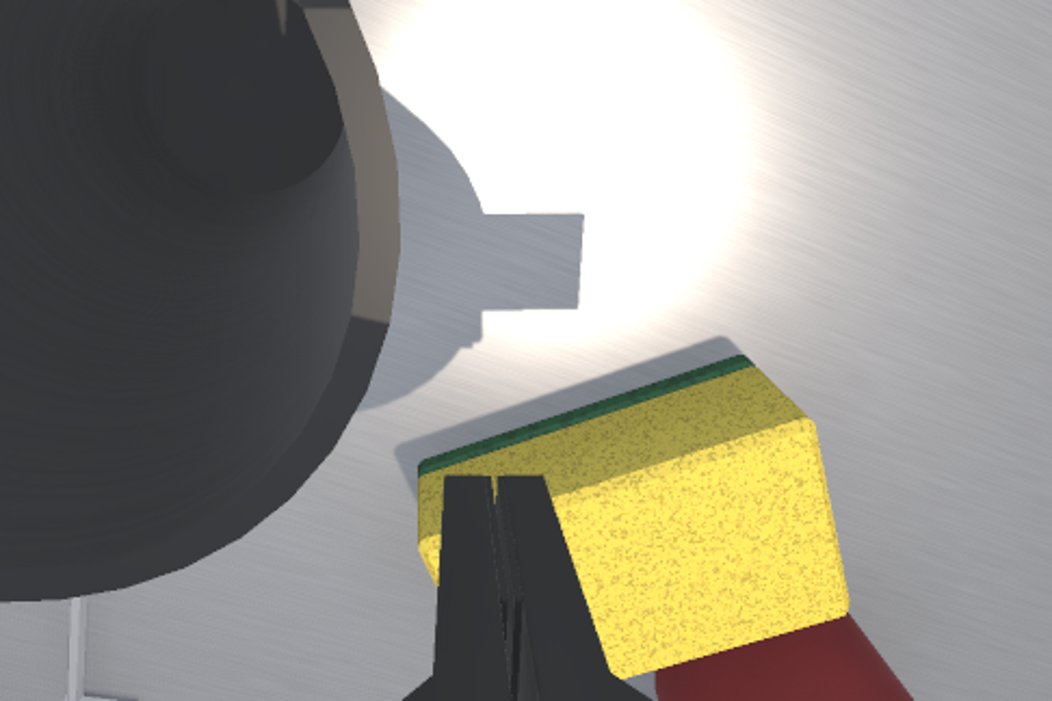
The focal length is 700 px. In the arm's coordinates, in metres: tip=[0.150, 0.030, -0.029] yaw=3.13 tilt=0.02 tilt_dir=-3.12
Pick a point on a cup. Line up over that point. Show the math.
Cup: at (48, 245)
Going straight down, the gripper lands at: (466, 359)
Gap right in the image ≈ -0.068 m
Gap up in the image ≈ 0.048 m
Image right, in the arm's axes = (cos(yaw), sin(yaw)) = (cos(3.13), sin(3.13)) = (-1.000, 0.012)
Image up, in the arm's axes = (-sin(yaw), cos(yaw)) = (-0.012, -1.000)
Move = gap right × image right + gap up × image up = -0.068 × (-1.000, 0.012) + 0.048 × (-0.012, -1.000) = (0.067, -0.049) m
Goal = tip + move = (0.150, 0.030) + (0.067, -0.049) = (0.217, -0.019) m
Length of the move = √(0.067² + (-0.049)²) = 0.083 m
Lined up already (within 0.02 m)? 0.083 ≥ 0.02, so no
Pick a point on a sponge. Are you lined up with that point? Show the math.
Sponge: at (676, 511)
Going straight down, the gripper lands at: (466, 359)
Gap right in the image ≈ 0.045 m
Gap up in the image ≈ -0.021 m
Image right, in the arm's axes = (cos(yaw), sin(yaw)) = (cos(3.13), sin(3.13)) = (-1.000, 0.012)
Image up, in the arm's axes = (-sin(yaw), cos(yaw)) = (-0.012, -1.000)
Move = gap right × image right + gap up × image up = 0.045 × (-1.000, 0.012) + (-0.021) × (-0.012, -1.000) = (-0.045, 0.022) m
Goal = tip + move = (0.150, 0.030) + (-0.045, 0.022) = (0.105, 0.052) m
Length of the move = √((-0.045)² + 0.022²) = 0.050 m
Lined up (within 0.02 m)? 0.050 ≥ 0.02, so no
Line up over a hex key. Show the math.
Hex key: at (79, 654)
Going straight down, the gripper lands at: (466, 359)
Gap right in the image ≈ -0.114 m
Gap up in the image ≈ -0.093 m
Image right, in the arm's axes = (cos(yaw), sin(yaw)) = (cos(3.13), sin(3.13)) = (-1.000, 0.012)
Image up, in the arm's axes = (-sin(yaw), cos(yaw)) = (-0.012, -1.000)
Move = gap right × image right + gap up × image up = -0.114 × (-1.000, 0.012) + (-0.093) × (-0.012, -1.000) = (0.115, 0.092) m
Goal = tip + move = (0.150, 0.030) + (0.115, 0.092) = (0.265, 0.122) m
Length of the move = √(0.115² + 0.092²) = 0.147 m
Lined up already (within 0.02 m)? 0.147 ≥ 0.02, so no
